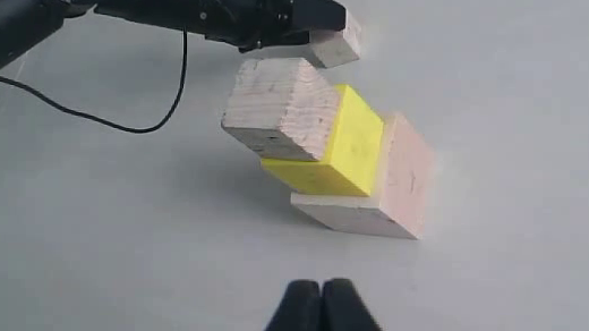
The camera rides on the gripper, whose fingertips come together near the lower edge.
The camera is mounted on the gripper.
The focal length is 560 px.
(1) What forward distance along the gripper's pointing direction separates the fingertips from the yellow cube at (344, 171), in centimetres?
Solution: 24.5 centimetres.
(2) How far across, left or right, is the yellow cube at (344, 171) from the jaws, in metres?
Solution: Right 0.021 metres.
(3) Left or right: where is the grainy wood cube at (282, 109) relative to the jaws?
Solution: Left.
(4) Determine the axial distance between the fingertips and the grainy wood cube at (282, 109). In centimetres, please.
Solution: 21.7 centimetres.
